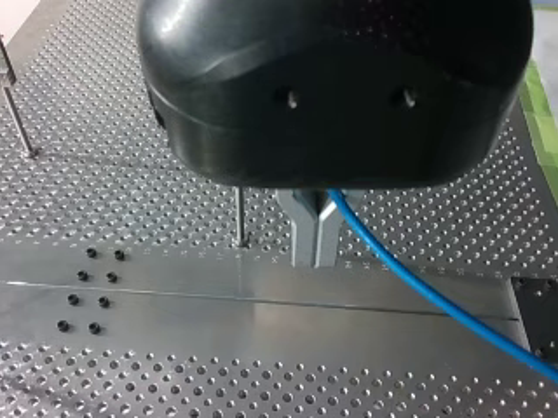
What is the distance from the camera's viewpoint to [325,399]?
18.41 inches

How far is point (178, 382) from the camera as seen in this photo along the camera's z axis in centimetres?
47.3

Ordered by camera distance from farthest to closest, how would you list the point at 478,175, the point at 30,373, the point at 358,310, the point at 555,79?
the point at 555,79 → the point at 478,175 → the point at 358,310 → the point at 30,373

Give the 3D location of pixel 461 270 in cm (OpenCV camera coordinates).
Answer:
(19.7, 6.7, 57.5)

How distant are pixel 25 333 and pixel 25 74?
0.457 meters

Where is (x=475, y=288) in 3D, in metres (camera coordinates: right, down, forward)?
(0.206, 0.084, 0.560)

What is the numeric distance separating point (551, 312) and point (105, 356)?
1.444 ft

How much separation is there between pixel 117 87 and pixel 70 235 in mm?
286

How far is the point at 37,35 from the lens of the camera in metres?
0.873

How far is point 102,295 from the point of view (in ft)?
1.755

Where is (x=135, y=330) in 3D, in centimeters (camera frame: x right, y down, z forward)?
(-13.9, 11.7, 50.8)

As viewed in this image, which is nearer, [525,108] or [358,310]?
[358,310]

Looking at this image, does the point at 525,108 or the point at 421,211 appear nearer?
the point at 421,211

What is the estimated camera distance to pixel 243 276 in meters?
0.558

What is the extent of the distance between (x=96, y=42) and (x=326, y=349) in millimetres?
642

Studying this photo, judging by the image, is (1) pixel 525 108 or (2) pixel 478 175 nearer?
(2) pixel 478 175

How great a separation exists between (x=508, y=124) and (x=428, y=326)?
37.7 cm

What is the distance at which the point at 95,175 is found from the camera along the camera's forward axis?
2.152ft

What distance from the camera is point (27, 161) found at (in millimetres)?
667

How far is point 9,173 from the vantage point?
0.651 metres

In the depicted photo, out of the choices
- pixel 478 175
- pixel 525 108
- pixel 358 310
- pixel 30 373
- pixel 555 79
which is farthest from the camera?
pixel 555 79

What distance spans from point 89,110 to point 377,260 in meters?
0.450

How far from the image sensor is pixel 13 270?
0.551 meters
